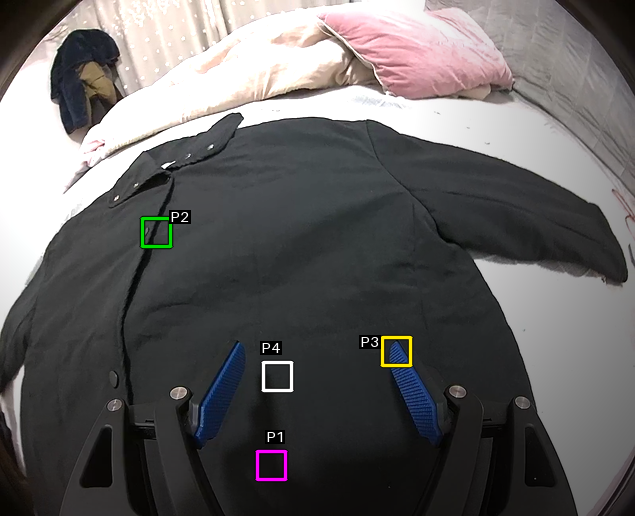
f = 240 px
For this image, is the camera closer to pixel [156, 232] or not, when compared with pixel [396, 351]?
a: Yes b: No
b
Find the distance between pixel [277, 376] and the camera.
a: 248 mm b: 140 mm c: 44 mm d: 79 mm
b
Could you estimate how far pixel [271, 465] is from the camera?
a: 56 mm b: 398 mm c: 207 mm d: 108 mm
d
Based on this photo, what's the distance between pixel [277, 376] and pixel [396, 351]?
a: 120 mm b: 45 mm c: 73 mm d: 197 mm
c
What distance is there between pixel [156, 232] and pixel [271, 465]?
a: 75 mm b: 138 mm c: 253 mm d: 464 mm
c
